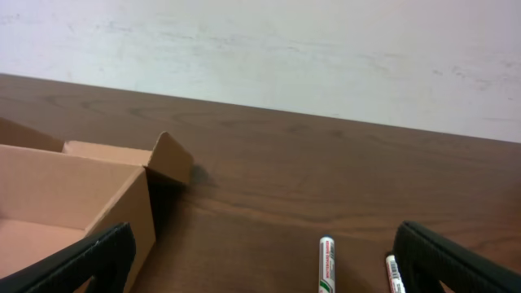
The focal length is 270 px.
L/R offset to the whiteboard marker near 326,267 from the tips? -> My estimate is 6.7 centimeters right.
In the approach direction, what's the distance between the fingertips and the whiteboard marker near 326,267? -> 11.5 centimeters or so.
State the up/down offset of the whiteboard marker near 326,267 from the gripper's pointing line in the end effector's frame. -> Go 14.6 centimeters down.
